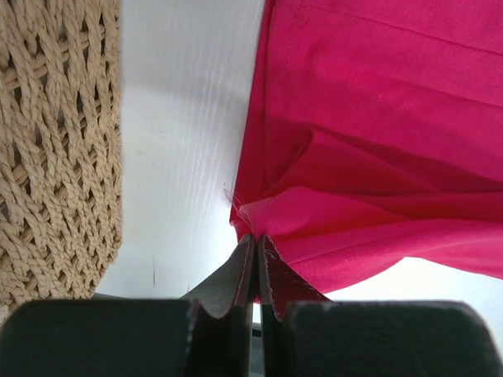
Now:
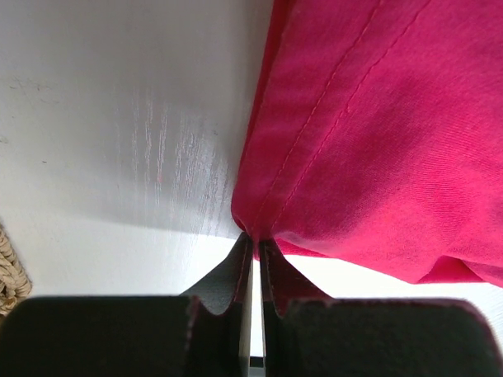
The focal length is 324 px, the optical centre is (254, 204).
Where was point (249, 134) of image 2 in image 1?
[244, 153]
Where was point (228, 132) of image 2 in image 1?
[235, 151]
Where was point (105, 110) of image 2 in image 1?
[185, 141]
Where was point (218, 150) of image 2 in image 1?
[231, 160]
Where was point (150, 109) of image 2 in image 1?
[203, 141]
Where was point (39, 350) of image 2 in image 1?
on the gripper
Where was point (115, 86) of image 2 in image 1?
[191, 131]
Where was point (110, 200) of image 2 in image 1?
[178, 184]
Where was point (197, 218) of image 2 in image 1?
[220, 196]
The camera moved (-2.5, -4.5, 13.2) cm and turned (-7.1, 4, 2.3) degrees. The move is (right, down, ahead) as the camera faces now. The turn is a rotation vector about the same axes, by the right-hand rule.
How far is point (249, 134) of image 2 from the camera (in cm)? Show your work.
Match in image 1: (244, 153)
Lens distortion: small
With the camera's turn undone = (244, 153) rotated by (7.1, -4, -2.3) degrees = (218, 111)
Parallax in x = 218 - 249 = -31 px
Pixels from centre = 218 - 254 = -36 px
Depth = (focal length * move right - pixels from centre * move ahead) / parallax = (324 * (-2.5) - (-36) * 13.2) / (-31) = (-810 - (-475.2)) / (-31) = -334.8 / (-31) = 10.8 cm
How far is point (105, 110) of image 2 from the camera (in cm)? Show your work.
Match in image 1: (185, 141)
Lens distortion: small
With the camera's turn undone = (185, 141) rotated by (7.1, -4, -2.3) degrees = (155, 100)
Parallax in x = 155 - 105 = 50 px
Pixels from centre = 155 - 254 = -99 px
Depth = (focal length * move right - pixels from centre * move ahead) / parallax = (324 * (-2.5) - (-99) * 13.2) / 50 = (-810 - (-1306.8)) / 50 = 496.8 / 50 = 9.9 cm
